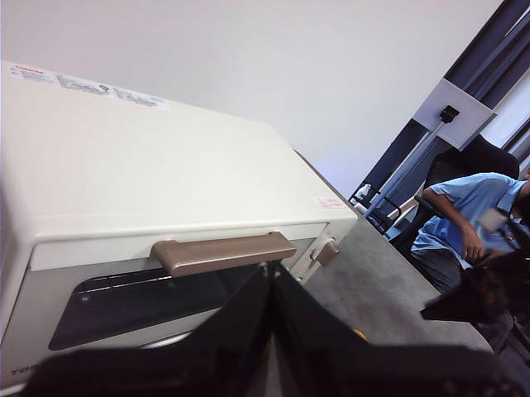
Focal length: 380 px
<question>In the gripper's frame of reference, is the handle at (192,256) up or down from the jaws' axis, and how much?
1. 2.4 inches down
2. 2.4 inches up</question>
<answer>1. 2.4 inches down</answer>
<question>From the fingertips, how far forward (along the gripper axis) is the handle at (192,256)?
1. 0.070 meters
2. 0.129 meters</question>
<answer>2. 0.129 meters</answer>
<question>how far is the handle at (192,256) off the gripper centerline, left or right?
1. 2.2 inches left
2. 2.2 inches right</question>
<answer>1. 2.2 inches left</answer>
